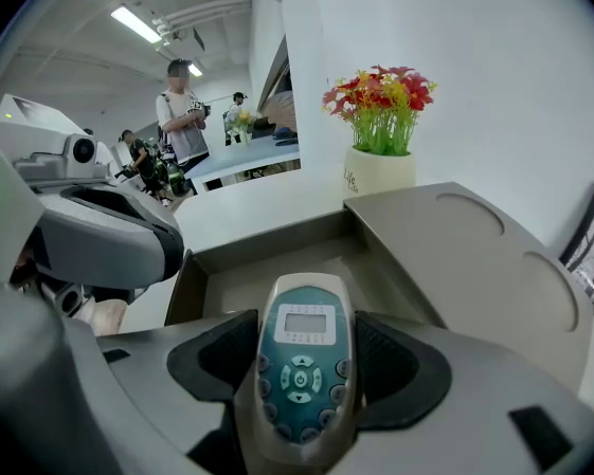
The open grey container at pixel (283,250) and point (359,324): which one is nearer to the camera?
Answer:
Of the open grey container at pixel (283,250) and point (359,324), the shallower in depth is point (359,324).
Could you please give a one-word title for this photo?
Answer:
Gripping
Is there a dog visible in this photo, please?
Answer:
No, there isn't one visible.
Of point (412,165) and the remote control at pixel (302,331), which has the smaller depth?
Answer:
In the depth comparison of point (412,165) and the remote control at pixel (302,331), the closer one is the remote control at pixel (302,331).
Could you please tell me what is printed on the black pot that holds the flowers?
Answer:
The pot holding the flowers is actually cream-coloured, and the writing on it appears to include the word "Life".
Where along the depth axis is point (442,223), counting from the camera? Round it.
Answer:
The depth of point (442,223) is 11 centimetres.
